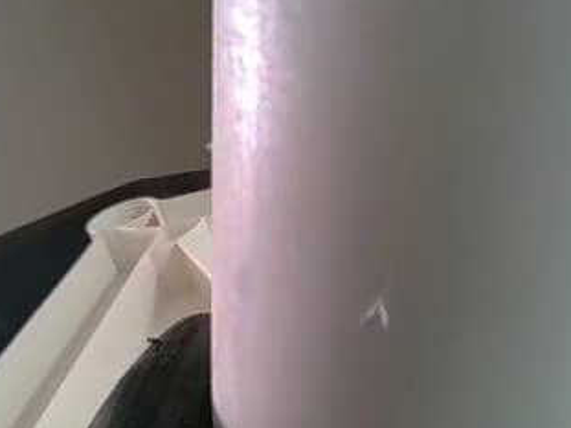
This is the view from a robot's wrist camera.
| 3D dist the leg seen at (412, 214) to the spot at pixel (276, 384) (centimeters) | 1.8 |
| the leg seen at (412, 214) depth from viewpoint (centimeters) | 5.4 |
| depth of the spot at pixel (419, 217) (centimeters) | 5.4 |
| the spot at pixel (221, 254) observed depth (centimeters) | 6.5 |
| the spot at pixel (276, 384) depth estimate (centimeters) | 6.0 |
